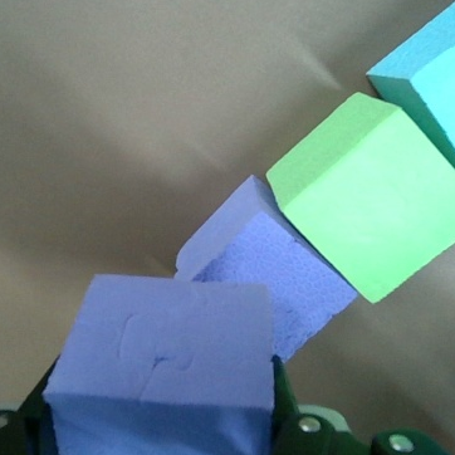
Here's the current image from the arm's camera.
The green block @ [365, 185] doesn't move. Which way, right or left, does the purple block @ [161, 389] need to travel in the image to reach it?

right

Is the green block @ [365, 185] over 3 inches wide? Yes or no?

No

If you start at the green block @ [365, 185] and move toward the purple block @ [161, 389] in the picture, do you go down or up?

down

Tell me: is the green block @ [365, 185] closer to or farther from the camera than the purple block @ [161, 389]?

farther

